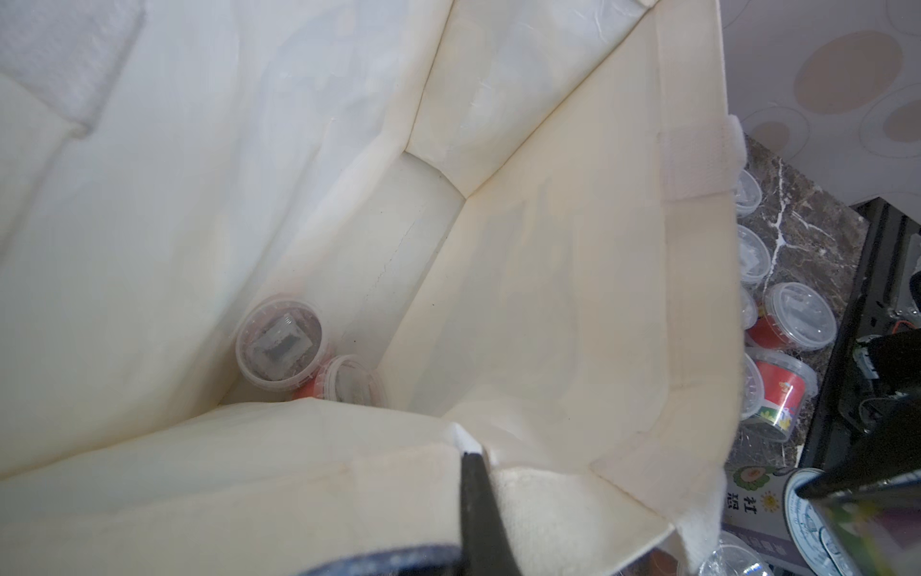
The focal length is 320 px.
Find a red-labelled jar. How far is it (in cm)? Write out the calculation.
Position in the image: (794, 325)
Endpoints: (791, 349), (793, 283)
Size in the image = √((793 - 791)² + (349 - 283)²) = 66 px
Real size ≈ 7.2 cm
Depth = focal length × real size / size in the image = 320 × 7.2 / 66 = 34.9 cm
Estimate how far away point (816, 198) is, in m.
0.516
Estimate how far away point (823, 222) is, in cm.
49.9
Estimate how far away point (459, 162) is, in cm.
32.5
